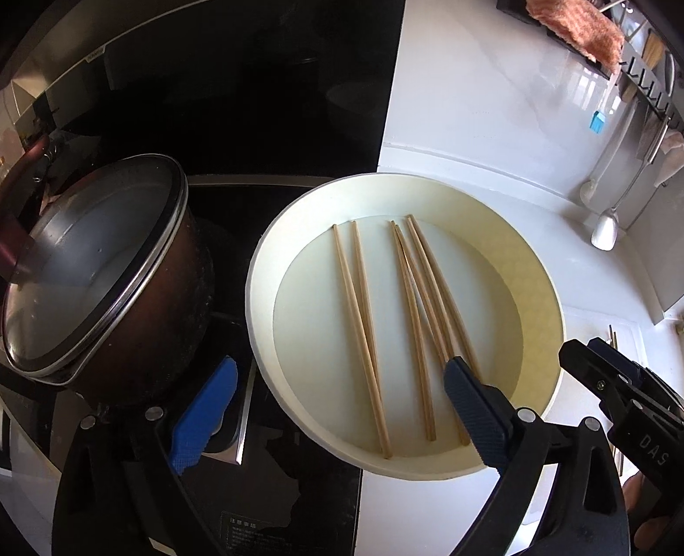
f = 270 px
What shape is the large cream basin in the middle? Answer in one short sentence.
The basin is round.
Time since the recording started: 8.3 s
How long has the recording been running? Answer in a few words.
8.3 seconds
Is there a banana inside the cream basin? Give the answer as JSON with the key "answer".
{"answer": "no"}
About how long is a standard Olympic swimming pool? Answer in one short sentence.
An Olympic swimming pool is 50 metres long.
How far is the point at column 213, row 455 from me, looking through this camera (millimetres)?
178
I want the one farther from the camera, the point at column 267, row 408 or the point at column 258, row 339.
point at column 267, row 408
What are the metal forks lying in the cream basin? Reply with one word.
Chopsticks
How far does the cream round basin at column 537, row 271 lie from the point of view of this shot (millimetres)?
231
